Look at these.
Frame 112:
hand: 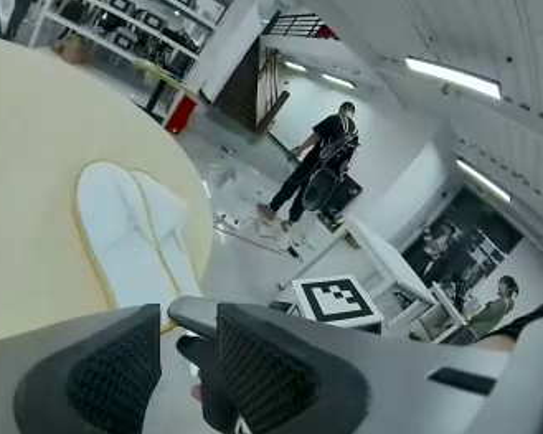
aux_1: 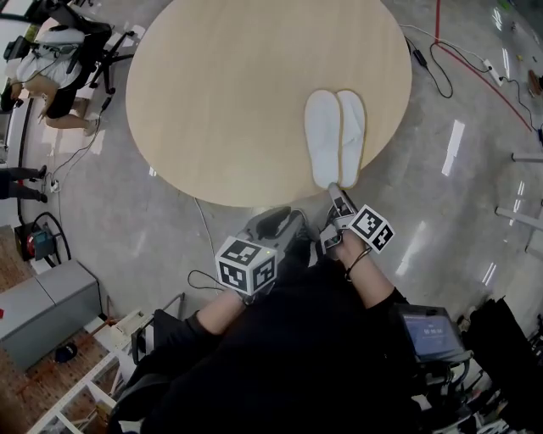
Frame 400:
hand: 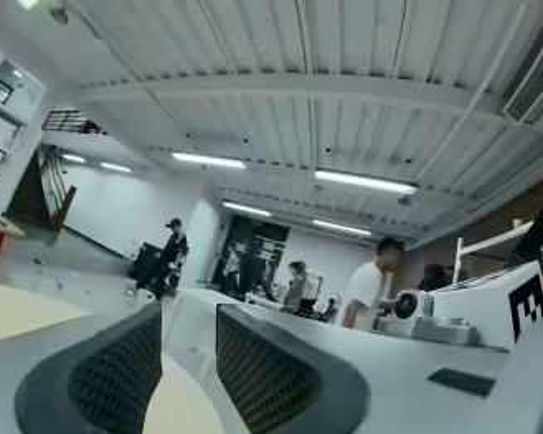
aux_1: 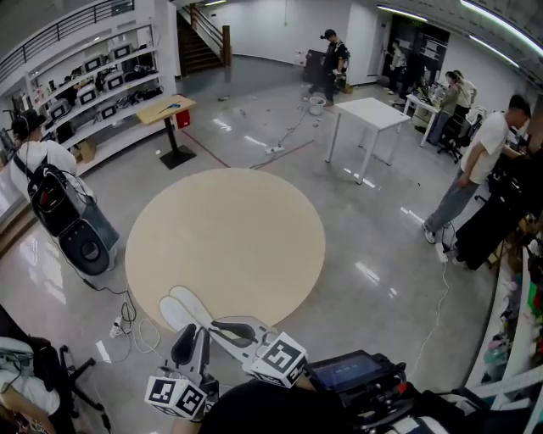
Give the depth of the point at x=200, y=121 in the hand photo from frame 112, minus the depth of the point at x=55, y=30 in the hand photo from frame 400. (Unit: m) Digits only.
2.56

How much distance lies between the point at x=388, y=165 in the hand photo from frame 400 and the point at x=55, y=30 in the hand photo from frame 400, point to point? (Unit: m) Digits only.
4.60

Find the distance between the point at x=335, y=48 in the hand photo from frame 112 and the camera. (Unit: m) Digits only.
5.05

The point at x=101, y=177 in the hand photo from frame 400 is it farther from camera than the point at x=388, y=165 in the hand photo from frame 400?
Yes.

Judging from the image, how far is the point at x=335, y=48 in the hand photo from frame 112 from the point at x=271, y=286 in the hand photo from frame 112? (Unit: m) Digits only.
5.45

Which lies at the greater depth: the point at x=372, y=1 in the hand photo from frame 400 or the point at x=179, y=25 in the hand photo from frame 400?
point at x=179, y=25 in the hand photo from frame 400

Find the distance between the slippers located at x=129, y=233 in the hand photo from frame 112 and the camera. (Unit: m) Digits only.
0.27

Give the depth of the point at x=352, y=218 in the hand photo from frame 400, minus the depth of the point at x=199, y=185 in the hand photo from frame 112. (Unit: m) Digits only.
4.88

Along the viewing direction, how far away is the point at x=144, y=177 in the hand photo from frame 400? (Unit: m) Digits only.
4.52

